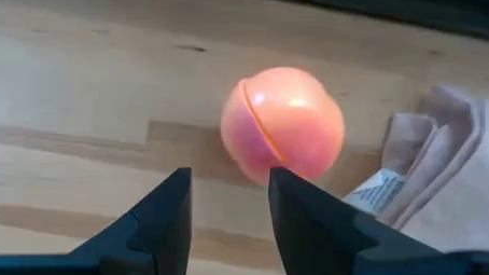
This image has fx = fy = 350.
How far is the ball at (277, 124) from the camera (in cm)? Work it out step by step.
Actual span ≈ 5.3 cm
Edge pixels: (221, 132), (343, 116)
Apparent span = √((343 - 221)² + (132 - 116)²) = 123 px
Distance = focal length × actual span / apparent span = 350 × 5.3 / 123 = 15.1 cm
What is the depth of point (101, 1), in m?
0.179
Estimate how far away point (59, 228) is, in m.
0.189
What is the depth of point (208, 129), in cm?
18.5
